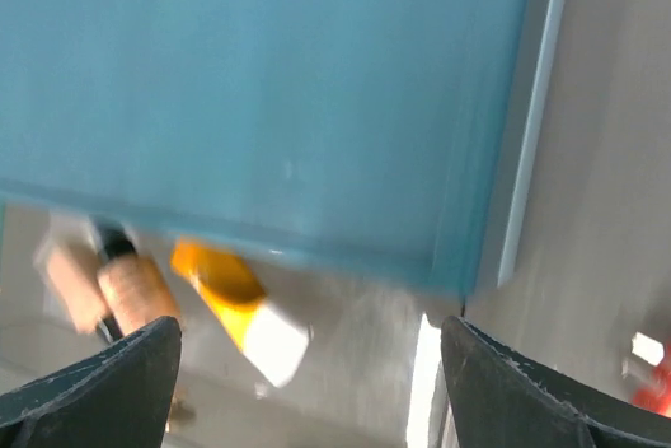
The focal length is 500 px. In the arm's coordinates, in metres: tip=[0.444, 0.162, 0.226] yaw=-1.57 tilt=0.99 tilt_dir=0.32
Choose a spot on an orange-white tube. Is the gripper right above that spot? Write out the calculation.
Orange-white tube: at (240, 311)
Spot straight below the gripper: (364, 316)
Gap right in the picture ≈ -0.083 m
Gap up in the picture ≈ -0.003 m
Picture right, in the arm's axes = (cos(yaw), sin(yaw)) = (cos(-1.57), sin(-1.57)) = (0.001, -1.000)
Picture up, in the arm's axes = (-sin(yaw), cos(yaw)) = (1.000, 0.001)
Move = gap right × picture right + gap up × picture up = -0.083 × (0.001, -1.000) + (-0.003) × (1.000, 0.001) = (-0.003, 0.083) m
New position = tip + move = (0.444, 0.162) + (-0.003, 0.083) = (0.441, 0.245) m
Distance to move = √((-0.003)² + 0.083²) = 0.083 m
Lined up (within 0.02 m)? 0.083 ≥ 0.02, so no
